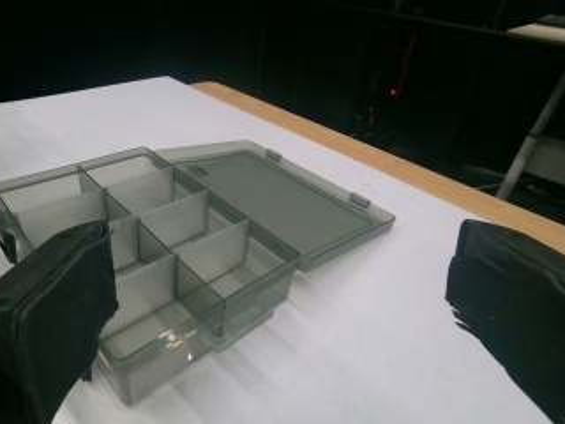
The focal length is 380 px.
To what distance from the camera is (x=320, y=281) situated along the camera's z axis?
0.291 metres

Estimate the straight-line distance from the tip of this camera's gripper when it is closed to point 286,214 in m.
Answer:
0.242

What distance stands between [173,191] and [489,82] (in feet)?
6.169

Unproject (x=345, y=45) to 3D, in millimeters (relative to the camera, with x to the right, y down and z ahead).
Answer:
(246, -666, 1557)

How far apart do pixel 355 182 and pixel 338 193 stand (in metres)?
0.038

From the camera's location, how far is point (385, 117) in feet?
6.818

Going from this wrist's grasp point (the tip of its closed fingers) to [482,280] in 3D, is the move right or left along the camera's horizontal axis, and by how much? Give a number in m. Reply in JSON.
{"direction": "right", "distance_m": 0.045}

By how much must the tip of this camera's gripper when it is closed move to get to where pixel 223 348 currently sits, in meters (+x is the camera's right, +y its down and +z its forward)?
(-0.028, 0.061, 0.079)

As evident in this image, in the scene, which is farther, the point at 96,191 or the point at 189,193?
the point at 189,193

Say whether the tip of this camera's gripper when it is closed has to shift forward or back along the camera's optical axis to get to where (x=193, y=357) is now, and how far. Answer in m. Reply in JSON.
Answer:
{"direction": "forward", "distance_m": 0.101}

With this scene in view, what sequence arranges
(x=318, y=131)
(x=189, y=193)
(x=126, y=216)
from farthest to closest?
(x=318, y=131), (x=189, y=193), (x=126, y=216)

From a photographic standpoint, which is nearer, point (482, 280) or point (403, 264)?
point (482, 280)

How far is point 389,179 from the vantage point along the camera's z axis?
1.451 ft

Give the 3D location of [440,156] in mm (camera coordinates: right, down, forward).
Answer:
(681, -241, 1733)

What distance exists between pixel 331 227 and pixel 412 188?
134 millimetres

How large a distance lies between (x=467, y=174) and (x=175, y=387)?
2062 millimetres

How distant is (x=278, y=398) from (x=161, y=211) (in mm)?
148

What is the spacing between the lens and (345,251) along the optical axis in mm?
313

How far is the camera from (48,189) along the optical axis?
0.287 meters

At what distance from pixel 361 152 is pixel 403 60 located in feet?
5.293

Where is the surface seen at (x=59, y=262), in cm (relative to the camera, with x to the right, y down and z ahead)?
(-4.2, 0.9, 6.8)

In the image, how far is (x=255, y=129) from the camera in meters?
0.514

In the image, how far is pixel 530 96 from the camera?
5.898ft

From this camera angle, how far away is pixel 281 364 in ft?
0.746

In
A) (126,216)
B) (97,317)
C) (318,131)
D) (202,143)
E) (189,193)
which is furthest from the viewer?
(318,131)

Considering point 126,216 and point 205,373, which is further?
point 126,216

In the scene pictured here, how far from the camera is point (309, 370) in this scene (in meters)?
0.228
